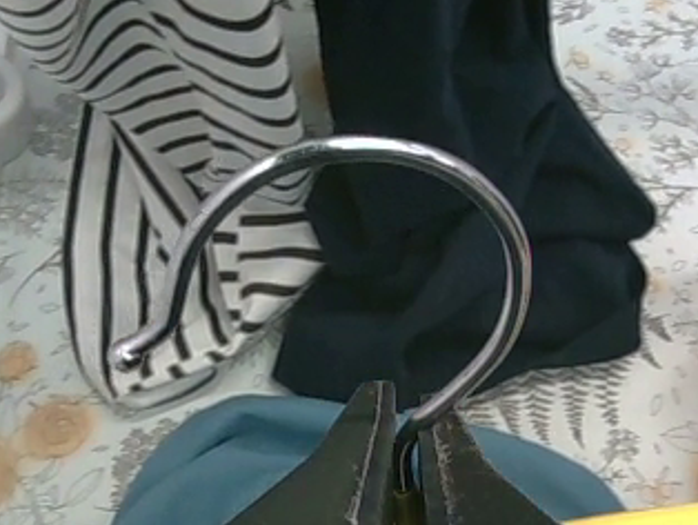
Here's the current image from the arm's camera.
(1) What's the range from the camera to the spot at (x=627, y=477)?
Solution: 42.6 cm.
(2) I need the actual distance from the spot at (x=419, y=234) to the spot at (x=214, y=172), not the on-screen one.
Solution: 9.6 cm.
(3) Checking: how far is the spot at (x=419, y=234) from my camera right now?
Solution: 40.4 cm.
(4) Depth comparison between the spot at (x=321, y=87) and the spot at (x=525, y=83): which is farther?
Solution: The spot at (x=525, y=83).
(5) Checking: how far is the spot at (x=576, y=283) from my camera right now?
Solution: 44.2 cm.
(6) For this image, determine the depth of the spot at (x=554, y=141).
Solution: 46.4 cm.
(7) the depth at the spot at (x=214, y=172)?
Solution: 38.3 cm.
